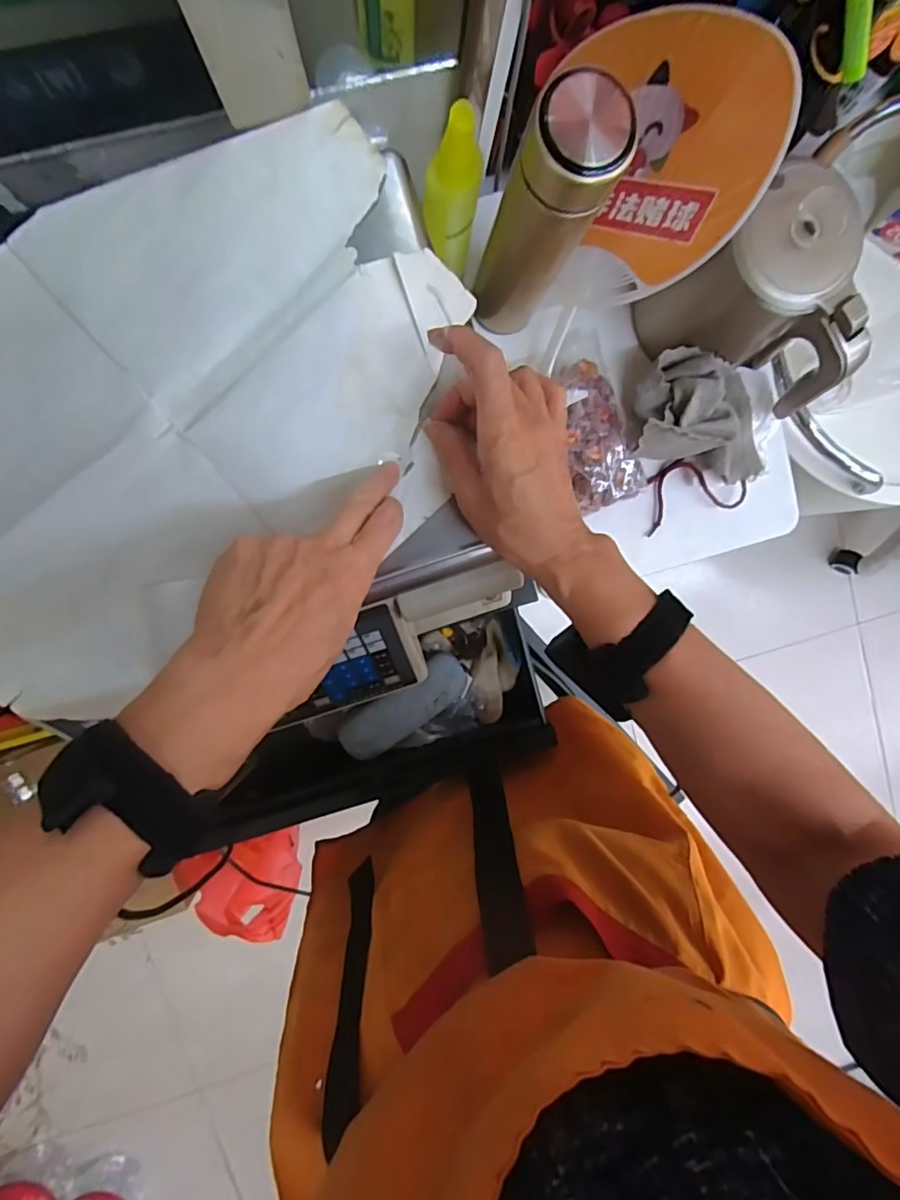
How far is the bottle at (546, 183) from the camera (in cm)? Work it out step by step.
Edges: (601, 69), (505, 335)
Actual size: about 21.3 cm
Size in pixels = sqrt((601 - 505)^2 + (335 - 69)^2) = 283 px
Focal length: about 540 px
Depth = focal length * actual size / size in pixels = 540 * 21.3 / 283 = 40.6 cm
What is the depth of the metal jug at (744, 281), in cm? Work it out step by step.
Edges: (651, 360), (844, 178)
Actual size: about 23.3 cm
Size in pixels = sqrt((844 - 651)^2 + (360 - 178)^2) = 265 px
Depth = focal length * actual size / size in pixels = 540 * 23.3 / 265 = 47.5 cm
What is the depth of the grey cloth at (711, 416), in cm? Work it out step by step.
Edges: (635, 415), (772, 415)
Actual size: about 13.3 cm
Size in pixels = 772 - 635 = 137 px
Depth = focal length * actual size / size in pixels = 540 * 13.3 / 137 = 52.4 cm
